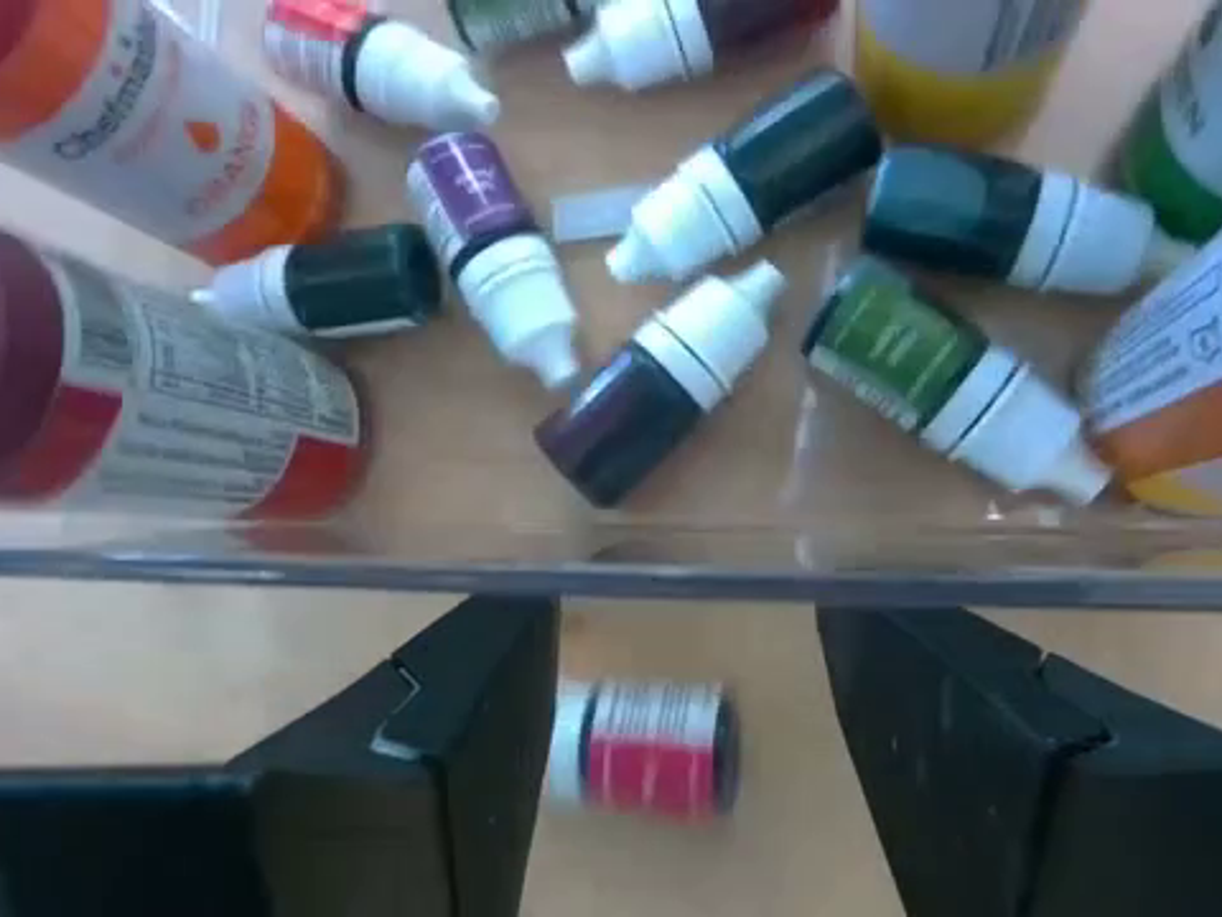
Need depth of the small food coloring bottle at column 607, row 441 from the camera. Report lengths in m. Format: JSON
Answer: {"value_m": 0.136}
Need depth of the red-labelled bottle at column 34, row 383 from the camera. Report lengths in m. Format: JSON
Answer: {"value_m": 0.099}
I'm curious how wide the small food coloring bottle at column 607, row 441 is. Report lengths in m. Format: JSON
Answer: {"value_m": 0.018}
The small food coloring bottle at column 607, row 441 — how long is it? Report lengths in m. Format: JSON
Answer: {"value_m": 0.052}
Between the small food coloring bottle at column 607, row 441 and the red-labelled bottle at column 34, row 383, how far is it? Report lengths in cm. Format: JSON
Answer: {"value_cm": 7.8}
